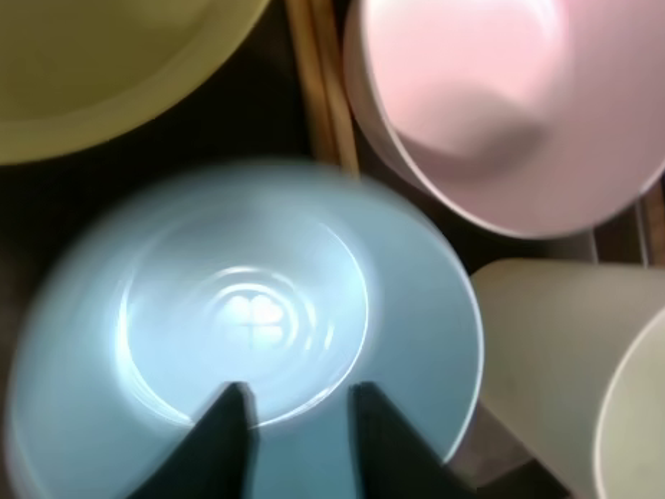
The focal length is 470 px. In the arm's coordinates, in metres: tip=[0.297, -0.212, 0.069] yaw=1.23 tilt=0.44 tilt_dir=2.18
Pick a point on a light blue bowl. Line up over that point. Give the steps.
Light blue bowl: pixel (269, 276)
Going straight down, the gripper lands at: (244, 325)
Offset right in the picture: about 0.008 m
Offset up in the picture: about 0.018 m
Picture right, in the arm's axes = (cos(yaw), sin(yaw)) = (cos(1.23), sin(1.23)) = (0.334, 0.942)
Picture up, in the arm's axes = (-sin(yaw), cos(yaw)) = (-0.942, 0.334)
Move = offset right * picture right + offset up * picture up = 0.008 * (0.334, 0.942) + 0.018 * (-0.942, 0.334) = (-0.014, 0.014) m
New position = tip + move = (0.297, -0.212) + (-0.014, 0.014) = (0.283, -0.198) m
Length of the move = sqrt((-0.014)^2 + 0.014^2) = 0.01980 m
Lined up already (within 0.02 m)? 0.01980 < 0.02, so yes
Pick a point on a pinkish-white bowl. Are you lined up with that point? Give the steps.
Pinkish-white bowl: pixel (527, 82)
Going straight down, the gripper lands at: (244, 325)
Offset right in the picture: about 0.111 m
Offset up in the picture: about 0.087 m
Picture right, in the arm's axes = (cos(yaw), sin(yaw)) = (cos(1.23), sin(1.23)) = (0.334, 0.942)
Picture up, in the arm's axes = (-sin(yaw), cos(yaw)) = (-0.942, 0.334)
Move = offset right * picture right + offset up * picture up = 0.111 * (0.334, 0.942) + 0.087 * (-0.942, 0.334) = (-0.045, 0.134) m
New position = tip + move = (0.297, -0.212) + (-0.045, 0.134) = (0.252, -0.078) m
Length of the move = sqrt((-0.045)^2 + 0.134^2) = 0.141 m
Lined up (within 0.02 m)? 0.141 >= 0.02, so no
